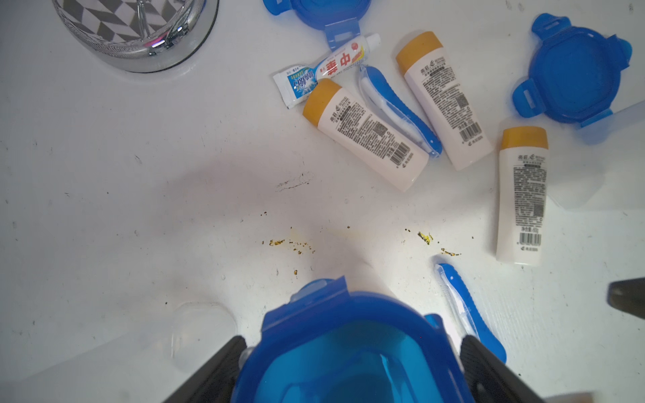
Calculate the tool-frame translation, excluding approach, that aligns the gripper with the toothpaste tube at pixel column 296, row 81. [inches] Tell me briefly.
Move 1.7in left and 3.9in up.
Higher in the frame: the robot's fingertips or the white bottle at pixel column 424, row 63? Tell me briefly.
In the frame, the white bottle at pixel column 424, row 63 appears higher than the robot's fingertips.
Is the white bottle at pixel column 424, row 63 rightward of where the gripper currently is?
Yes.
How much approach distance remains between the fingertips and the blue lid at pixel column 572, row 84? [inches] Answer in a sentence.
In the gripper's forward direction, the gap from the tips to the blue lid at pixel column 572, row 84 measures 7.2in.
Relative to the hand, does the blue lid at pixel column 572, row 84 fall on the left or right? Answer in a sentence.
Measured against the claw, the blue lid at pixel column 572, row 84 lies right.
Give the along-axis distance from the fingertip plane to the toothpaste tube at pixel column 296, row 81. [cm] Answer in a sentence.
Along the gripper's pointing direction, the toothpaste tube at pixel column 296, row 81 lies ahead of the fingertips by 18.6cm.
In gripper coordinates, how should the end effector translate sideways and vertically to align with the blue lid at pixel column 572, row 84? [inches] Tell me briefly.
It's 8.6in right and 3.8in up in the gripper's frame.
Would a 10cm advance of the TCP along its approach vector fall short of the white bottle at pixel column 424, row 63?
Yes.
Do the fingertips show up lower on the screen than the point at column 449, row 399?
No.
